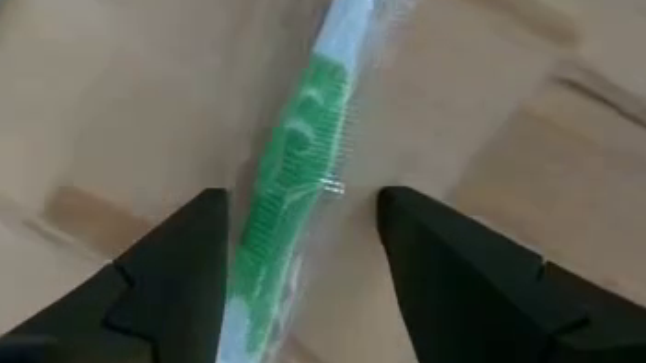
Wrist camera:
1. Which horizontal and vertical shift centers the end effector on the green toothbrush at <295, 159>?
left by 0.2 inches / up by 0.7 inches
